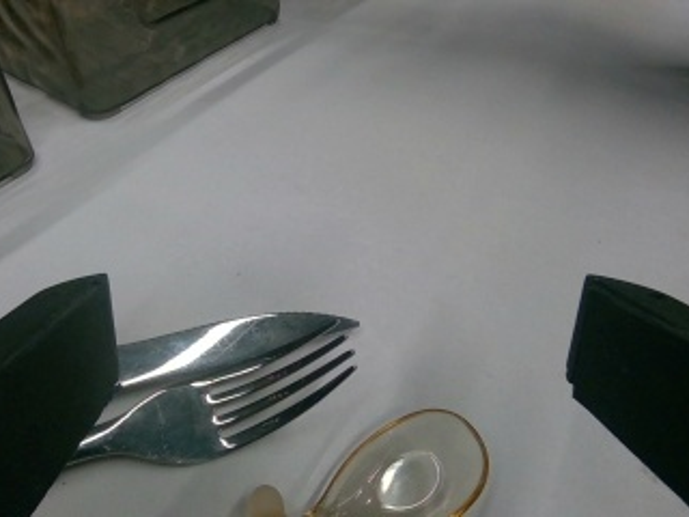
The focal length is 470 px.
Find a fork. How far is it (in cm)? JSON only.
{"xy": [186, 425], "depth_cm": 12.7}
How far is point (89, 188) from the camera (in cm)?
18.6
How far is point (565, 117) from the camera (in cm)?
25.6
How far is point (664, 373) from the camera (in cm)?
6.4
